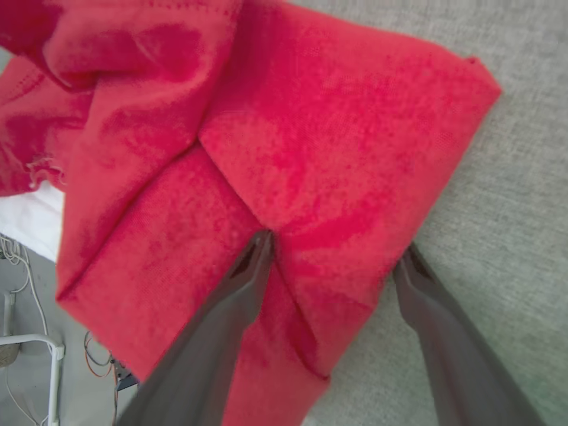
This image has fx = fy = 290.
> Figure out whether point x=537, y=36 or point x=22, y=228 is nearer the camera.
Point x=537, y=36 is nearer.
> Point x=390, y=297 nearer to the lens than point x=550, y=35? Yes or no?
No.
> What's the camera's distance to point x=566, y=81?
The depth is 6cm.
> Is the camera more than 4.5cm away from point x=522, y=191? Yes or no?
Yes.
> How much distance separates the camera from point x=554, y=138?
The depth is 7cm.
